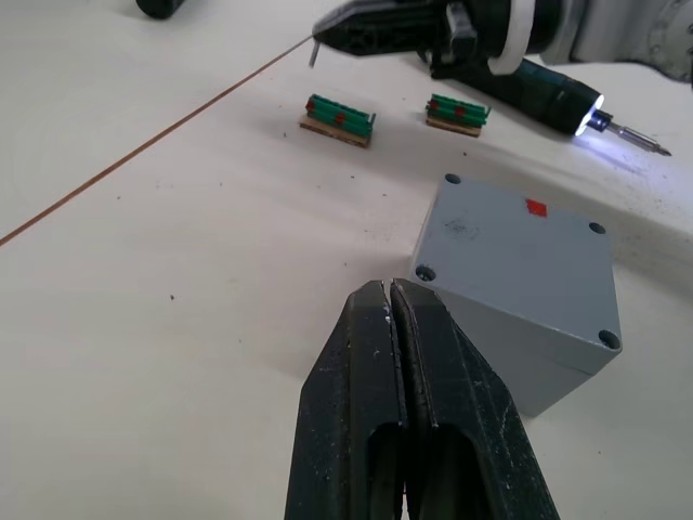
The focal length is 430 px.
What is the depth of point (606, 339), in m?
0.15
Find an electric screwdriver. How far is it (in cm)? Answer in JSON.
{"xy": [541, 92], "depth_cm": 35.1}
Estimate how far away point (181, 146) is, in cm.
27.1
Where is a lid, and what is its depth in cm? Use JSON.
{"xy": [527, 233], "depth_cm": 18.0}
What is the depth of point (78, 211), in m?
0.22
